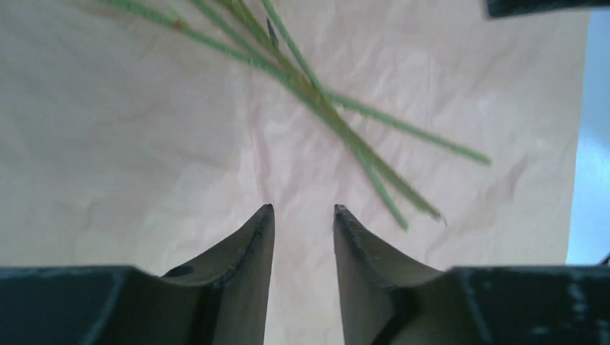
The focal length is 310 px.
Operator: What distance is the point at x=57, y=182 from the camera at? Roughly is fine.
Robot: 8 inches.
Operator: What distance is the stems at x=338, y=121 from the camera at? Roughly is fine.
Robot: 9 inches.
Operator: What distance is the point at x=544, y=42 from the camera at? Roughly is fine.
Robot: 9 inches.
